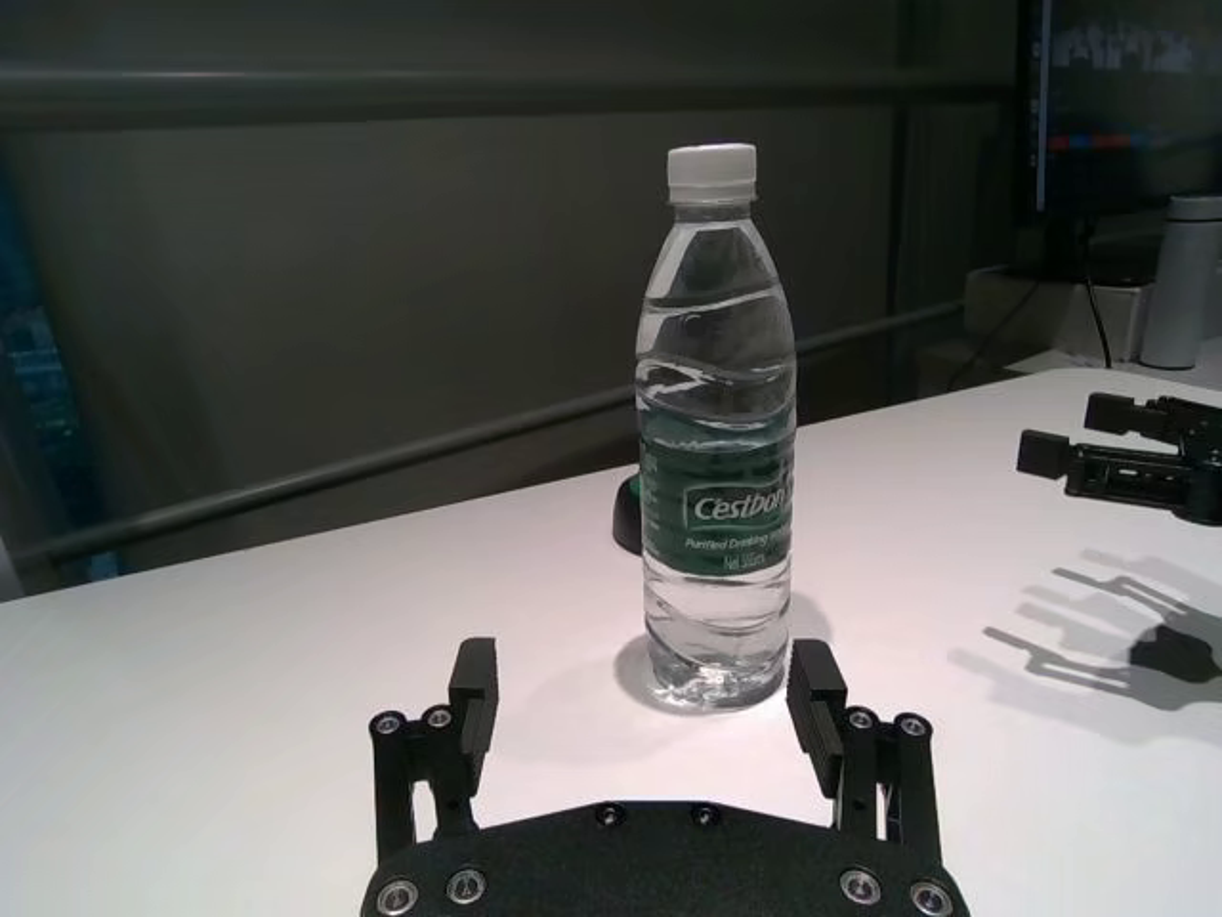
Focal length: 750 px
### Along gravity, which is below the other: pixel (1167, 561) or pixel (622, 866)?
Pixel (1167, 561) is lower.

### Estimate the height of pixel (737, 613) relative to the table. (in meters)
It's 0.049 m up.

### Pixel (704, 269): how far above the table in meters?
It's 0.186 m up.

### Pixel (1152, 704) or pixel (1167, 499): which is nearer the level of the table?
It's pixel (1152, 704).

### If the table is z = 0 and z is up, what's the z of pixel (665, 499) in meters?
Its height is 0.099 m.

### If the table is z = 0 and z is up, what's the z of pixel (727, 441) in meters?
Its height is 0.124 m.

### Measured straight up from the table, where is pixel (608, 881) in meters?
It's 0.135 m up.

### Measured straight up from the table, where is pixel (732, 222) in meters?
Its height is 0.202 m.

